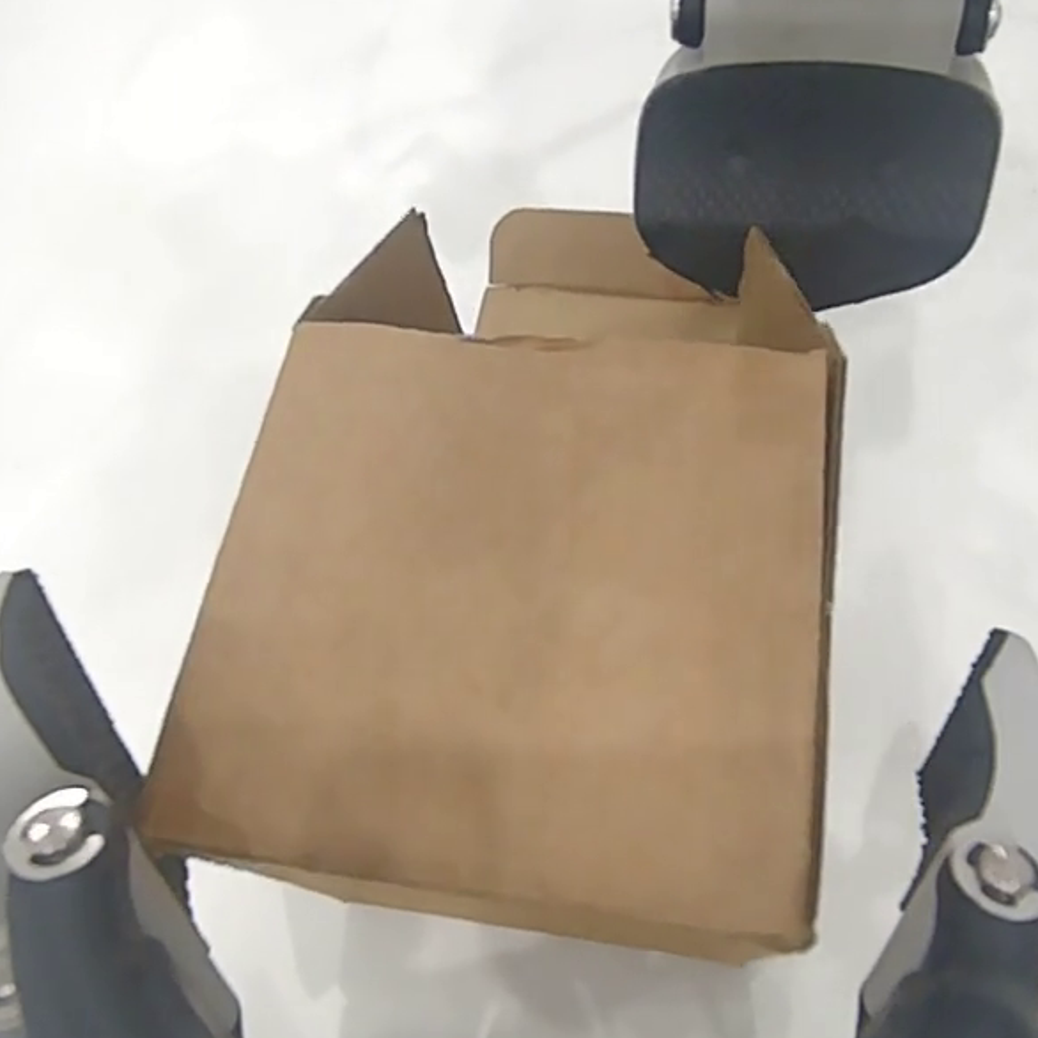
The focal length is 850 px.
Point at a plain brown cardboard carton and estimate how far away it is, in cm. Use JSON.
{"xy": [507, 650], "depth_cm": 9.7}
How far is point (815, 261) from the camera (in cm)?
14.5
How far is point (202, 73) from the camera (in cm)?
29.4
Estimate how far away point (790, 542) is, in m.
0.103
